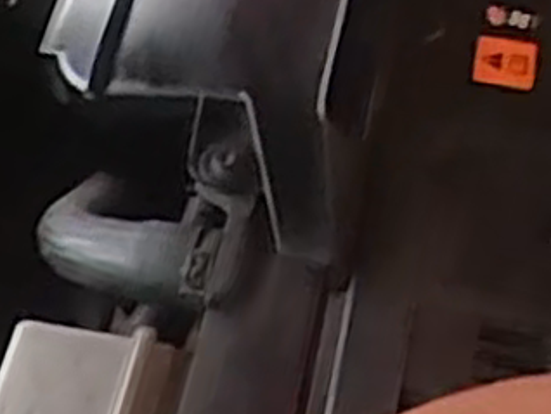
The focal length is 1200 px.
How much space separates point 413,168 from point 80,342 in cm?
19.9

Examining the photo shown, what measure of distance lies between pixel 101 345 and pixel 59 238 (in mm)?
83

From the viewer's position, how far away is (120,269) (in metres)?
0.625

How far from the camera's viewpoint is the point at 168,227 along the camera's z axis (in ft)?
2.079

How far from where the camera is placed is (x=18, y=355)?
57.5 centimetres

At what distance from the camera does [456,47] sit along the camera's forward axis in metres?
0.679

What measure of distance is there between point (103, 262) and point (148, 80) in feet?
0.324

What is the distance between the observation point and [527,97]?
0.667m

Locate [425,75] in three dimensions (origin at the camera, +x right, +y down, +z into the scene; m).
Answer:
(0.083, -0.073, 0.668)

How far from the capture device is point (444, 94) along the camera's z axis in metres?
0.666

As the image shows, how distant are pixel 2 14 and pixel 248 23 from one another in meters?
0.201

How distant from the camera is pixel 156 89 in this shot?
63.1 centimetres

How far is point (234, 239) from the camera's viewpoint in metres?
0.605

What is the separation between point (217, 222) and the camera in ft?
2.023

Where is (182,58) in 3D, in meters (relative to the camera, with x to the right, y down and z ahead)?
(-0.049, -0.079, 0.633)

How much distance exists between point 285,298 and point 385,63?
0.168m

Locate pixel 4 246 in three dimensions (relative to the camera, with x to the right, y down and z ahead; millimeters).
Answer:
(-163, 24, 716)
